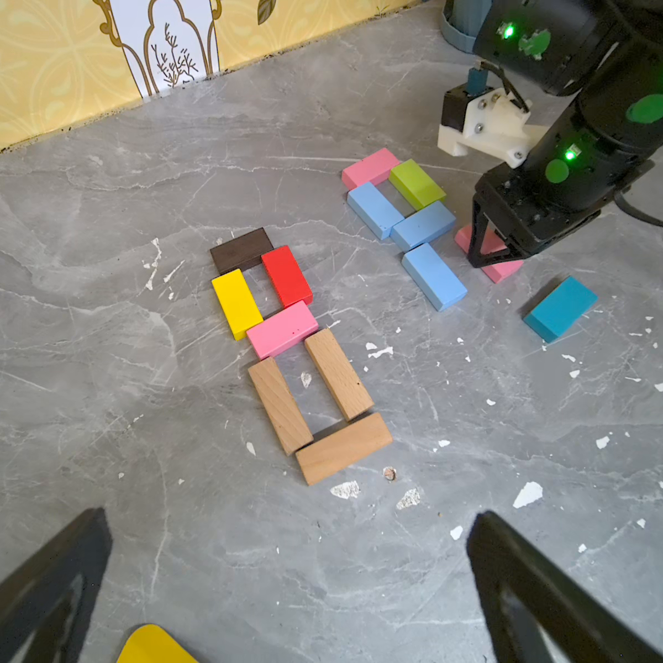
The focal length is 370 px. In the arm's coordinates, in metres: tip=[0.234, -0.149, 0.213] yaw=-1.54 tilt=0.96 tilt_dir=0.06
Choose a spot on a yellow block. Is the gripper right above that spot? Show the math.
Yellow block: at (232, 291)
Going straight down, the gripper lands at: (291, 529)
Gap right in the image ≈ -0.053 m
Gap up in the image ≈ 0.187 m
Image right, in the arm's axes = (cos(yaw), sin(yaw)) = (cos(-1.54), sin(-1.54)) = (0.031, -1.000)
Image up, in the arm's axes = (-sin(yaw), cos(yaw)) = (1.000, 0.031)
Move = gap right × image right + gap up × image up = -0.053 × (0.031, -1.000) + 0.187 × (1.000, 0.031) = (0.185, 0.059) m
New position = tip + move = (0.234, -0.149) + (0.185, 0.059) = (0.419, -0.090) m
Length of the move = √(0.185² + 0.059²) = 0.194 m
Lined up (within 0.02 m)? 0.194 ≥ 0.02, so no
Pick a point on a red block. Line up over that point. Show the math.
Red block: at (284, 272)
Going straight down, the gripper lands at: (291, 529)
Gap right in the image ≈ -0.004 m
Gap up in the image ≈ 0.204 m
Image right, in the arm's axes = (cos(yaw), sin(yaw)) = (cos(-1.54), sin(-1.54)) = (0.031, -1.000)
Image up, in the arm's axes = (-sin(yaw), cos(yaw)) = (1.000, 0.031)
Move = gap right × image right + gap up × image up = -0.004 × (0.031, -1.000) + 0.204 × (1.000, 0.031) = (0.204, 0.010) m
New position = tip + move = (0.234, -0.149) + (0.204, 0.010) = (0.438, -0.139) m
Length of the move = √(0.204² + 0.010²) = 0.204 m
Already lined up (within 0.02 m)? 0.204 ≥ 0.02, so no
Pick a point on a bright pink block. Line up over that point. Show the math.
Bright pink block: at (373, 169)
Going straight down, the gripper lands at: (291, 529)
Gap right in the image ≈ 0.094 m
Gap up in the image ≈ 0.328 m
Image right, in the arm's axes = (cos(yaw), sin(yaw)) = (cos(-1.54), sin(-1.54)) = (0.031, -1.000)
Image up, in the arm's axes = (-sin(yaw), cos(yaw)) = (1.000, 0.031)
Move = gap right × image right + gap up × image up = 0.094 × (0.031, -1.000) + 0.328 × (1.000, 0.031) = (0.331, -0.084) m
New position = tip + move = (0.234, -0.149) + (0.331, -0.084) = (0.565, -0.233) m
Length of the move = √(0.331² + (-0.084)²) = 0.341 m
Already lined up (within 0.02 m)? 0.341 ≥ 0.02, so no
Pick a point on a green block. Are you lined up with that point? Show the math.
Green block: at (413, 183)
Going straight down, the gripper lands at: (291, 529)
Gap right in the image ≈ 0.132 m
Gap up in the image ≈ 0.304 m
Image right, in the arm's axes = (cos(yaw), sin(yaw)) = (cos(-1.54), sin(-1.54)) = (0.031, -1.000)
Image up, in the arm's axes = (-sin(yaw), cos(yaw)) = (1.000, 0.031)
Move = gap right × image right + gap up × image up = 0.132 × (0.031, -1.000) + 0.304 × (1.000, 0.031) = (0.308, -0.123) m
New position = tip + move = (0.234, -0.149) + (0.308, -0.123) = (0.542, -0.272) m
Length of the move = √(0.308² + (-0.123)²) = 0.332 m
Lined up (within 0.02 m)? 0.332 ≥ 0.02, so no
